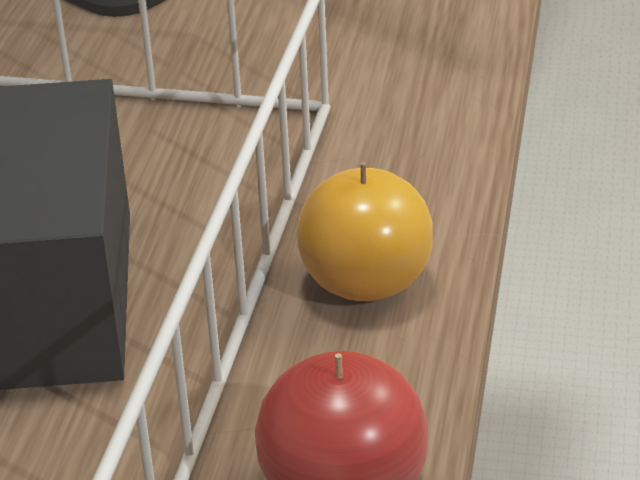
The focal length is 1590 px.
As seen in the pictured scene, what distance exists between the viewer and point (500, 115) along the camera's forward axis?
84.7cm

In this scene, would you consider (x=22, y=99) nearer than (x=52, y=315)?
No

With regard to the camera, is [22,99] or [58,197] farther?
[22,99]

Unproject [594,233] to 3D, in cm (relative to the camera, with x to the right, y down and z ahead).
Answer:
(32.8, -0.8, 190.4)

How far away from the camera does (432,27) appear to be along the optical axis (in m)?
0.927

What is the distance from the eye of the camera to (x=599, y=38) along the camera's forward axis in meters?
2.278

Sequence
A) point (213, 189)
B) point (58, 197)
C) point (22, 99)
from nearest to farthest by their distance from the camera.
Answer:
point (58, 197), point (22, 99), point (213, 189)

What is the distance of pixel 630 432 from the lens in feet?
5.342

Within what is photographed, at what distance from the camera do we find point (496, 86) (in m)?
0.871

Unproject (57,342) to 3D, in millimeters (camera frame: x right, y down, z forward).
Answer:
(-111, 43, 671)

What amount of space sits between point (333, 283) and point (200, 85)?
0.222 m

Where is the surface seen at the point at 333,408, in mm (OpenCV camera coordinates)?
(5, 62, 582)

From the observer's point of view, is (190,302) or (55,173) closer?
(55,173)

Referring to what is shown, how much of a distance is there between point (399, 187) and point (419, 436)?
146 millimetres

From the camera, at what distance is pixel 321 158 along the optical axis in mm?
821

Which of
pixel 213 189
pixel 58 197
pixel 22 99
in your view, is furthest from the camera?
pixel 213 189

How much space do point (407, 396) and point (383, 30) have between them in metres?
0.376

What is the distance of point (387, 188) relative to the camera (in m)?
0.700

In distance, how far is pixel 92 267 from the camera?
649 mm

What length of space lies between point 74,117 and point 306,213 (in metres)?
0.113

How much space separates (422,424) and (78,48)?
41.1 centimetres

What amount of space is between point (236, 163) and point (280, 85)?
2.66 inches

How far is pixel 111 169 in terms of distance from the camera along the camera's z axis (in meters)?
0.701
